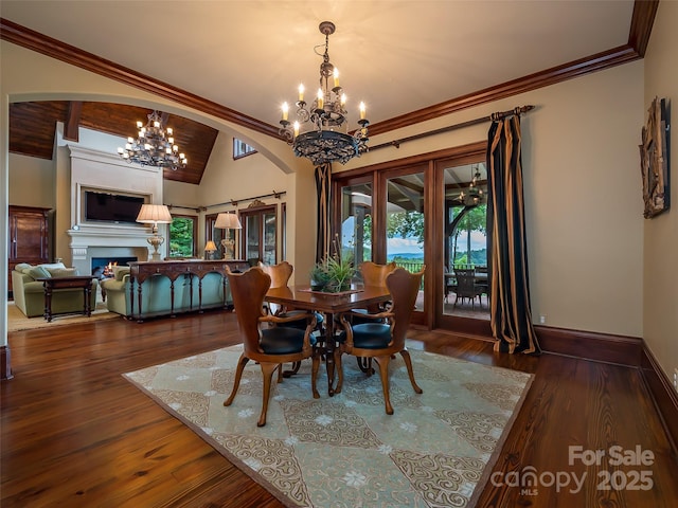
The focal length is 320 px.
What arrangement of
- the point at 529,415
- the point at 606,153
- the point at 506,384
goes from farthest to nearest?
the point at 606,153 → the point at 506,384 → the point at 529,415

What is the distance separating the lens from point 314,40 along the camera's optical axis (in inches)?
113

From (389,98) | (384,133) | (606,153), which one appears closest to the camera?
(606,153)

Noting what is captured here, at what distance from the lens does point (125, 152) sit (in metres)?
6.43

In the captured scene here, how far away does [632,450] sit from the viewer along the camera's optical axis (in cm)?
172

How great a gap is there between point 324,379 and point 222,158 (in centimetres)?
827

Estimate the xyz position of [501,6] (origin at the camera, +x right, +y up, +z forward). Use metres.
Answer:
(1.27, 1.93, 2.46)

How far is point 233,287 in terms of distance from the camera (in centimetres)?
211

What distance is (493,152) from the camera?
3678 millimetres

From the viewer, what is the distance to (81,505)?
1345 mm

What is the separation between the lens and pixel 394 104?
165 inches

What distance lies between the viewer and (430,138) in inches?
172

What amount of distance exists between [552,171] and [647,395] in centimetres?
223

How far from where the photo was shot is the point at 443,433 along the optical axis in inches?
74.2

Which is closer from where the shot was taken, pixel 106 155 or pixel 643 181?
pixel 643 181

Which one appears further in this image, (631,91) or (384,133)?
(384,133)

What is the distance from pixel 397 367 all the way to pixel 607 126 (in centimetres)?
314

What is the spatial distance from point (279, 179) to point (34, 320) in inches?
198

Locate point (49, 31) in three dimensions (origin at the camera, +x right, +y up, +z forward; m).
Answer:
(-2.53, 1.95, 2.76)

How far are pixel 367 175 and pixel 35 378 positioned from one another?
4583mm

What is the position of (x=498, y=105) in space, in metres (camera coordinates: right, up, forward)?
(1.92, 1.79, 3.79)

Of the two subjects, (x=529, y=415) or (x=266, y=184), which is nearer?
(x=529, y=415)

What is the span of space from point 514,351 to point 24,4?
540 cm
